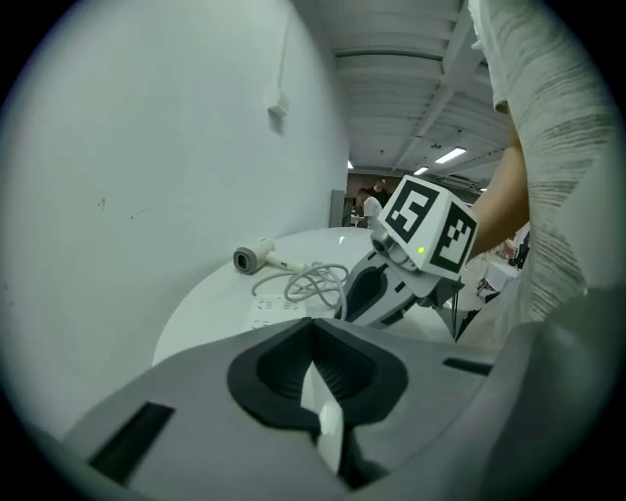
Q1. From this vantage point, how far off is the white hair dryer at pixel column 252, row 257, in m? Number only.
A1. 0.353

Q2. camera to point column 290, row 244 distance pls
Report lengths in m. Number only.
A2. 0.634

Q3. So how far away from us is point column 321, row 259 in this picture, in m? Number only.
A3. 0.489

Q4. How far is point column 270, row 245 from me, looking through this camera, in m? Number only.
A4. 0.430

